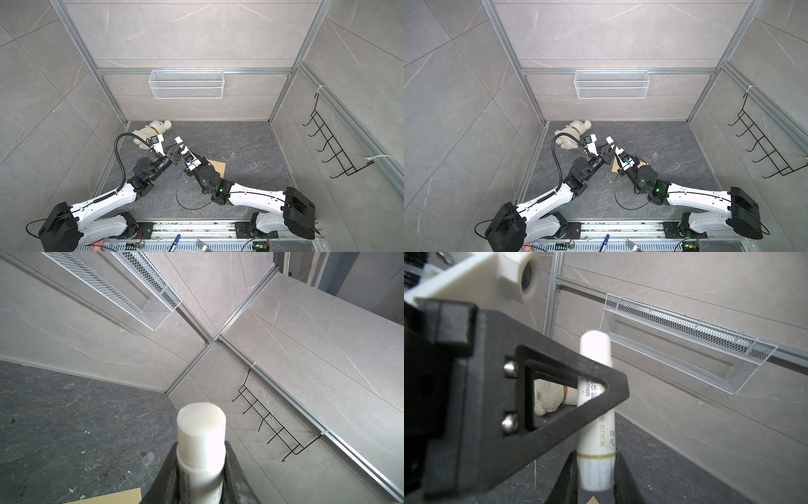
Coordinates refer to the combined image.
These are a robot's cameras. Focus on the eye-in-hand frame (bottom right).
In a straight line, how far is the glue stick located at 595,352 from the fingertips, in meters? Digits only.
0.067
